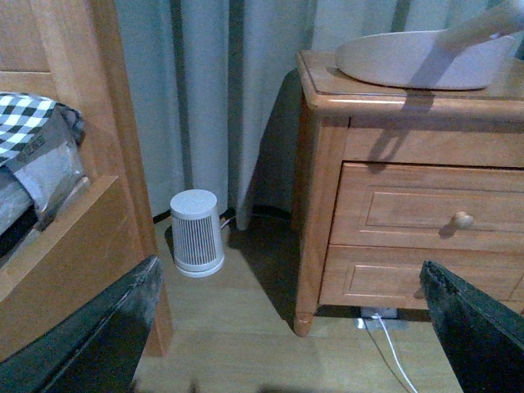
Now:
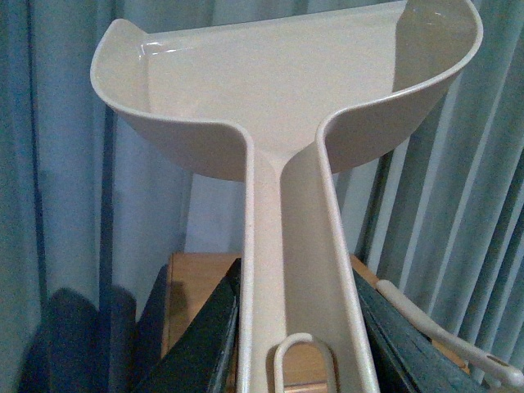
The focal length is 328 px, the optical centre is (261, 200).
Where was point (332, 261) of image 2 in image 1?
moved
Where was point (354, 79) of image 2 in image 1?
out of view
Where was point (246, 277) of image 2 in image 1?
moved
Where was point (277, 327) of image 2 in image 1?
moved
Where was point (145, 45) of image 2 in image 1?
out of view
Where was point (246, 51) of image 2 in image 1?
out of view
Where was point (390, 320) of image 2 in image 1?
on the gripper
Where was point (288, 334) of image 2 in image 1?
moved
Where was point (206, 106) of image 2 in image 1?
out of view
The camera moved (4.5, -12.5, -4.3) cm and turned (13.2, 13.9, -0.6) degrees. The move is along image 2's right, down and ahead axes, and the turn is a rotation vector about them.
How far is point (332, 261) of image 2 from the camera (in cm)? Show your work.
Same point in image 1: it moved, so can't triangulate
Estimated depth ≈ 8.4 cm
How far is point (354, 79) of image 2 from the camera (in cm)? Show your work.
Same point in image 1: out of view, so can't triangulate
Estimated depth ≈ 21.9 cm
